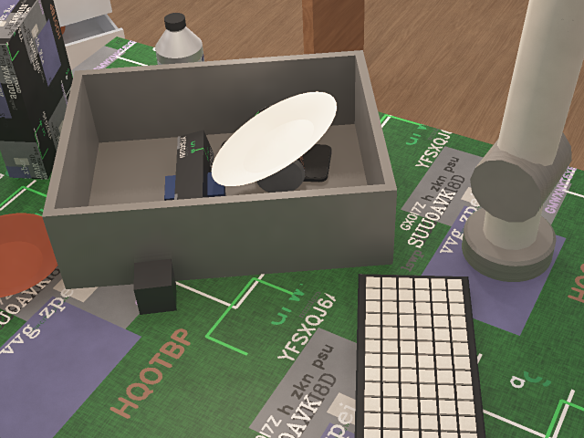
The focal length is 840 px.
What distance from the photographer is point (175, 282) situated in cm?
102.0

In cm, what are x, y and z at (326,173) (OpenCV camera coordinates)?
(4.7, -6.2, 115.0)

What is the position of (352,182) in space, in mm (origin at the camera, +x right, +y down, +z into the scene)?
(82, -49, 1146)

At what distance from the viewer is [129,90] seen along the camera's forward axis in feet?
3.87

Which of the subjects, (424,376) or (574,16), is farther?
(424,376)

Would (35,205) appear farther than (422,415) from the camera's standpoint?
Yes

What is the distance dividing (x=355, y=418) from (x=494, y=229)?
288 millimetres

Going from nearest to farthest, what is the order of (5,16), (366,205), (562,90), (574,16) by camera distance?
1. (574,16)
2. (562,90)
3. (366,205)
4. (5,16)

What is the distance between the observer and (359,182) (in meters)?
1.15

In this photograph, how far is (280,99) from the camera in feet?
3.96

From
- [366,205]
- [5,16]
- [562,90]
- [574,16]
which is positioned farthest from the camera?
[5,16]

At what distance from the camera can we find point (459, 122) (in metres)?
2.57

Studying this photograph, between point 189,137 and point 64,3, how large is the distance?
137.5 cm

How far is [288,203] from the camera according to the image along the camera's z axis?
37.67 inches

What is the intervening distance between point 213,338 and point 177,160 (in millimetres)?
281

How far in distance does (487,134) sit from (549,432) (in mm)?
1765

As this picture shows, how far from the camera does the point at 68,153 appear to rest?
41.12 inches

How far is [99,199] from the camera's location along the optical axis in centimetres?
114.3

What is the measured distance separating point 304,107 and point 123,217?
29.5 cm

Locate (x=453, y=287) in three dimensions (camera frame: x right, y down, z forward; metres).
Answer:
(0.187, 0.080, 0.979)

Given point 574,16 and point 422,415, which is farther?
point 422,415

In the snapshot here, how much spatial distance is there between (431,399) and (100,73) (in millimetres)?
629

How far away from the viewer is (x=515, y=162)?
0.90 metres
